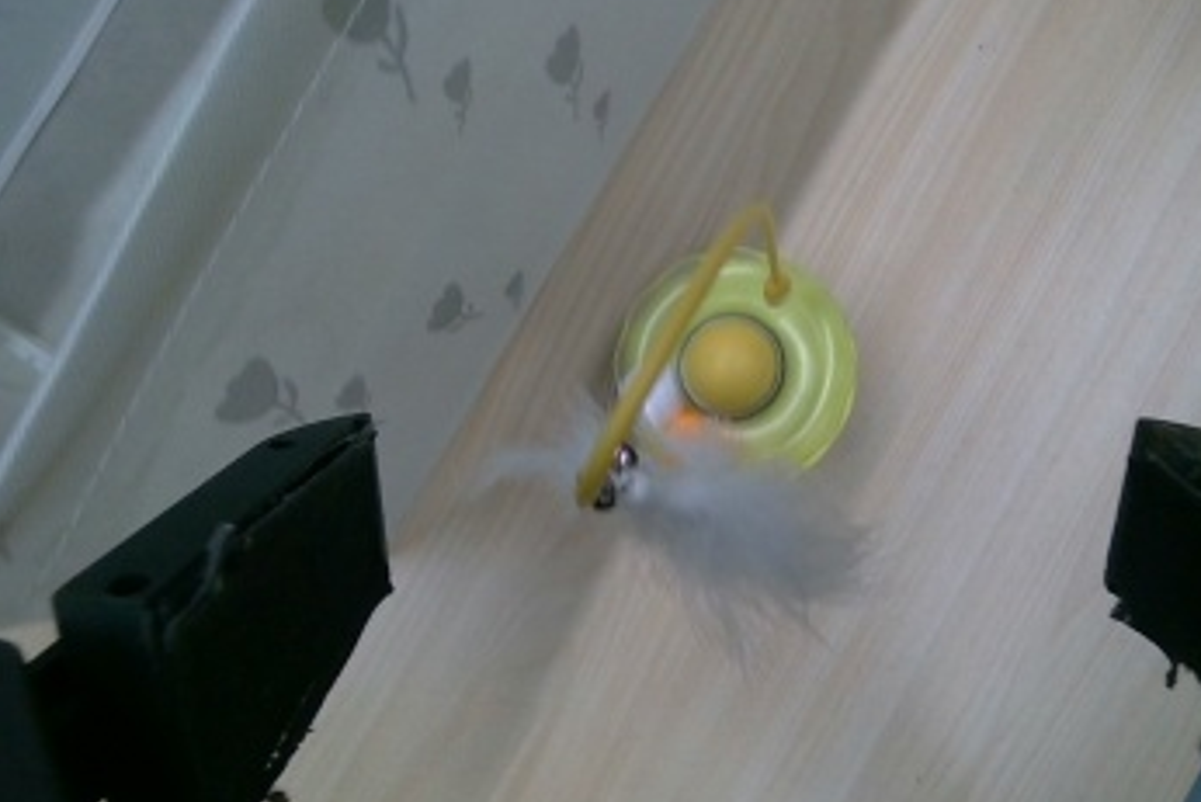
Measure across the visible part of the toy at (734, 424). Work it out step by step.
Real size ≈ 12.5 cm
Endpoints: (626, 332), (859, 530)
Apparent size = √((859 − 626)² + (530 − 332)²) = 306 px
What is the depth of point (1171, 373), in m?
0.296
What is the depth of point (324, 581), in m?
0.079
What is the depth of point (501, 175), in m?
0.248
